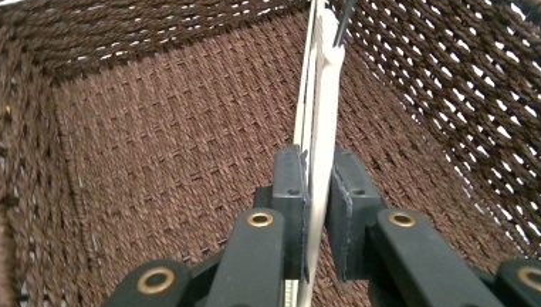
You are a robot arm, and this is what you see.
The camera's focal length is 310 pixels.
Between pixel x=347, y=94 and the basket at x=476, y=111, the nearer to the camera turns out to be the basket at x=476, y=111.
